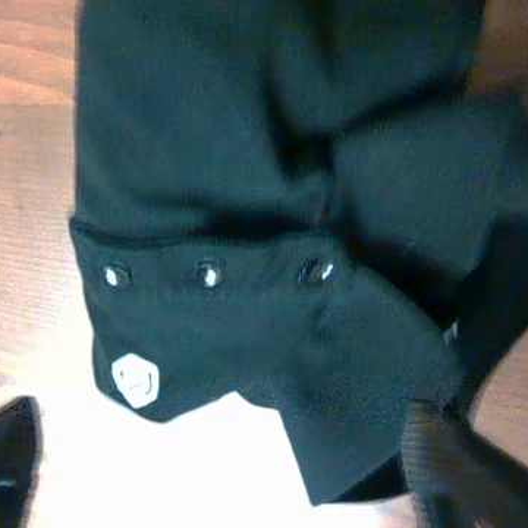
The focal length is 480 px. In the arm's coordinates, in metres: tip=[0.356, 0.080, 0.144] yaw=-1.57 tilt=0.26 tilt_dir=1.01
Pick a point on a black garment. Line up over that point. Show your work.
Black garment: pixel (330, 214)
Going straight down, the gripper lands at: (278, 284)
Gap right in the picture ≈ 0.018 m
Gap up in the picture ≈ 0.026 m
Picture right, in the arm's axes = (cos(yaw), sin(yaw)) = (cos(-1.57), sin(-1.57)) = (0.001, -1.000)
Picture up, in the arm's axes = (-sin(yaw), cos(yaw)) = (1.000, 0.001)
Move = gap right · picture right + gap up · picture up = 0.018 · (0.001, -1.000) + 0.026 · (1.000, 0.001) = (0.026, -0.018) m
New position = tip + move = (0.356, 0.080) + (0.026, -0.018) = (0.382, 0.062) m
Length of the move = √(0.026² + (-0.018)²) = 0.032 m
Lined up to begin with (within 0.02 m)? 0.032 ≥ 0.02, so no
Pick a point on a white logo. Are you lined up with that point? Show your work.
White logo: pixel (134, 371)
Going straight down, the gripper lands at: (278, 284)
Gap right in the picture ≈ -0.063 m
Gap up in the picture ≈ -0.048 m
Picture right, in the arm's axes = (cos(yaw), sin(yaw)) = (cos(-1.57), sin(-1.57)) = (0.001, -1.000)
Picture up, in the arm's axes = (-sin(yaw), cos(yaw)) = (1.000, 0.001)
Move = gap right · picture right + gap up · picture up = -0.063 · (0.001, -1.000) + (-0.048) · (1.000, 0.001) = (-0.048, 0.063) m
New position = tip + move = (0.356, 0.080) + (-0.048, 0.063) = (0.308, 0.143) m
Length of the move = √((-0.048)² + 0.063²) = 0.079 m
Lined up (within 0.02 m)? 0.079 ≥ 0.02, so no
